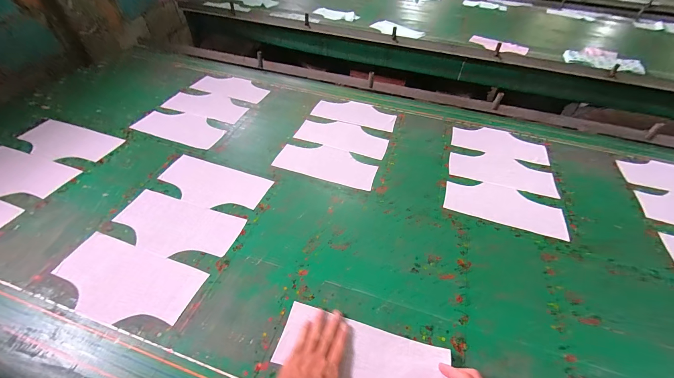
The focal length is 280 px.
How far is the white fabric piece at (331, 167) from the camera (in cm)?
86.7
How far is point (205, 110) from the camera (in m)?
1.03
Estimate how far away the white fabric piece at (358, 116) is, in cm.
107.3
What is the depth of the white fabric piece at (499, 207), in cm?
78.4
